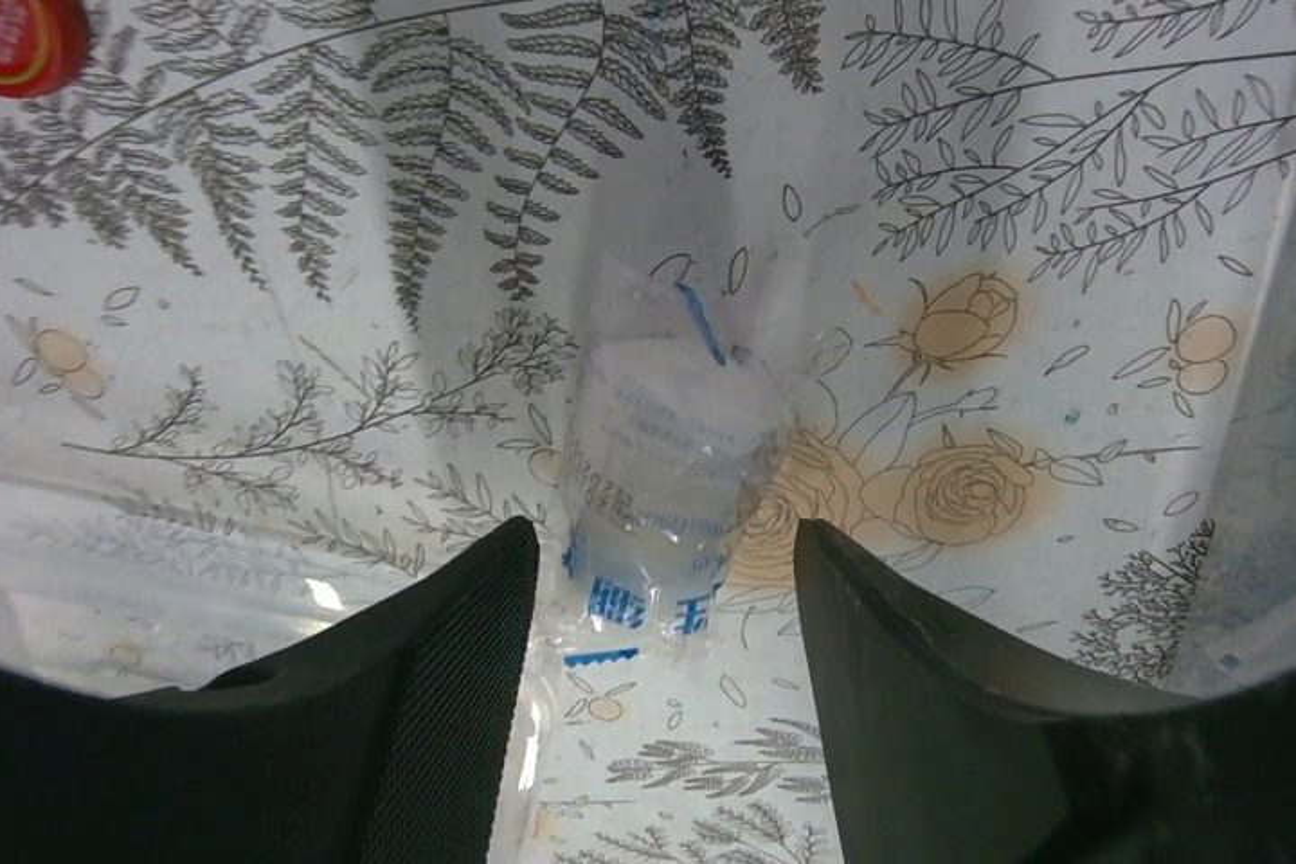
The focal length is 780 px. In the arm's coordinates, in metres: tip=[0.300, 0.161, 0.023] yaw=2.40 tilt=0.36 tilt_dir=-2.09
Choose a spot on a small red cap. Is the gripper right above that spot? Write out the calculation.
Small red cap: pixel (13, 44)
Going straight down, the gripper lands at: (665, 536)
Offset right in the picture: about -0.106 m
Offset up in the picture: about 0.085 m
Picture right, in the arm's axes = (cos(yaw), sin(yaw)) = (cos(2.40), sin(2.40)) = (-0.737, 0.675)
Picture up, in the arm's axes = (-sin(yaw), cos(yaw)) = (-0.675, -0.737)
Move = offset right * picture right + offset up * picture up = -0.106 * (-0.737, 0.675) + 0.085 * (-0.675, -0.737) = (0.021, -0.134) m
New position = tip + move = (0.300, 0.161) + (0.021, -0.134) = (0.321, 0.027) m
Distance to move = sqrt(0.021^2 + (-0.134)^2) = 0.136 m
Lined up (within 0.02 m)? 0.136 >= 0.02, so no
